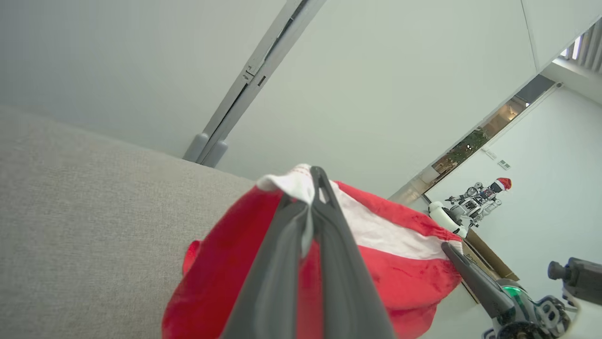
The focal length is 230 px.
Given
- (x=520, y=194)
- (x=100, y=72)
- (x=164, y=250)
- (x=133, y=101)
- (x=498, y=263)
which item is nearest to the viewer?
(x=164, y=250)

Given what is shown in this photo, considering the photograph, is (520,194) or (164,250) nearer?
(164,250)

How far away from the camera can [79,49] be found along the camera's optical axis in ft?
1.601

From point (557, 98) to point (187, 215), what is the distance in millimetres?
5053

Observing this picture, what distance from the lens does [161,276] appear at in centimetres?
25.4

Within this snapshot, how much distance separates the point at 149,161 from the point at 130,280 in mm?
193

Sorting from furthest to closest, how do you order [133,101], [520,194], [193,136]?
[520,194] > [193,136] > [133,101]

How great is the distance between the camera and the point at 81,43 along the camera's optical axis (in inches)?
19.04

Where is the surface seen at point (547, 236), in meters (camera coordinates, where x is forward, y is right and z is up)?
(2.841, 3.197, -0.868)

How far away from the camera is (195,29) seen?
538 mm

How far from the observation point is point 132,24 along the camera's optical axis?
1.611 feet

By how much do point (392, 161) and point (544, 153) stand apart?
3672 millimetres

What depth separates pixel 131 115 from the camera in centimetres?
63.0

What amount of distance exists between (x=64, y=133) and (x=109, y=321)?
0.840 ft

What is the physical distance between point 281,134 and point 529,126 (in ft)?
14.577

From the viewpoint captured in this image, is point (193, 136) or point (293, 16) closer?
point (293, 16)

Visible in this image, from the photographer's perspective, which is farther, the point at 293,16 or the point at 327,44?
the point at 327,44

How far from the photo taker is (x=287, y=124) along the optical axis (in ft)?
2.664

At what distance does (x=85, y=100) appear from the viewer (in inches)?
22.18

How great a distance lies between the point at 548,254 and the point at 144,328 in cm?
427.2

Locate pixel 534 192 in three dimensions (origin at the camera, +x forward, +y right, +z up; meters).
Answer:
(3.084, 3.251, -0.331)

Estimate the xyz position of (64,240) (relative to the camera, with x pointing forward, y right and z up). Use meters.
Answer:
(0.216, -0.231, -0.069)

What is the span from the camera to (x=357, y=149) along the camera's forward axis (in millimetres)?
1004
